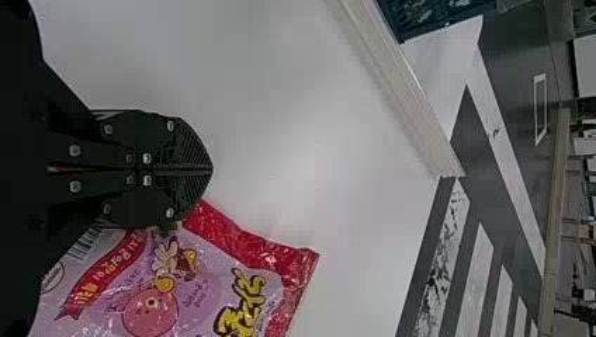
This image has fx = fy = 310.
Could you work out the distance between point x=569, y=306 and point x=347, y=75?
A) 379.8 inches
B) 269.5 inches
B)

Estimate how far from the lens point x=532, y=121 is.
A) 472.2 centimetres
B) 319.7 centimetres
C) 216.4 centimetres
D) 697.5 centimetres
A)

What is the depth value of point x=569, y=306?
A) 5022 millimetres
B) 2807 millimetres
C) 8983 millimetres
A)

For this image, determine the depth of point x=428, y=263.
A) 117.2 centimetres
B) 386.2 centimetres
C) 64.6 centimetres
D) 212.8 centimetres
D)

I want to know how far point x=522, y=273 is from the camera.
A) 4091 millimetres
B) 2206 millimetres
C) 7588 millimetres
A)

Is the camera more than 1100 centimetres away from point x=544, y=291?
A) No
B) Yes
A)

